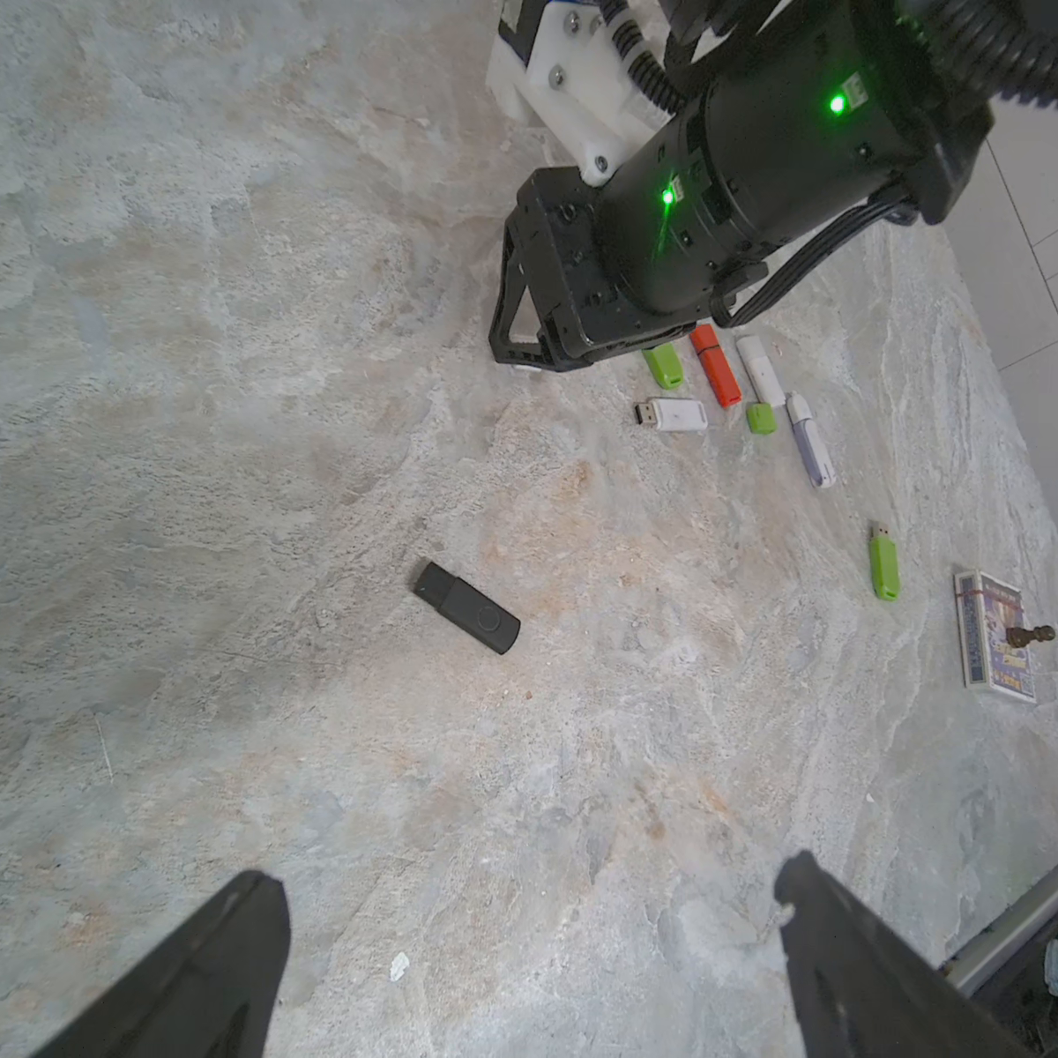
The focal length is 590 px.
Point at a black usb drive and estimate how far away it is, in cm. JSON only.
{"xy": [476, 614], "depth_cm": 27.3}
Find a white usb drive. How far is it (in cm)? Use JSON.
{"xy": [676, 416], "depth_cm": 36.6}
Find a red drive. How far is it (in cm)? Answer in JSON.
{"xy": [729, 387], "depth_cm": 39.4}
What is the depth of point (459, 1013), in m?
0.235
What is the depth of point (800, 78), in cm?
16.9
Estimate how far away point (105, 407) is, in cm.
23.0
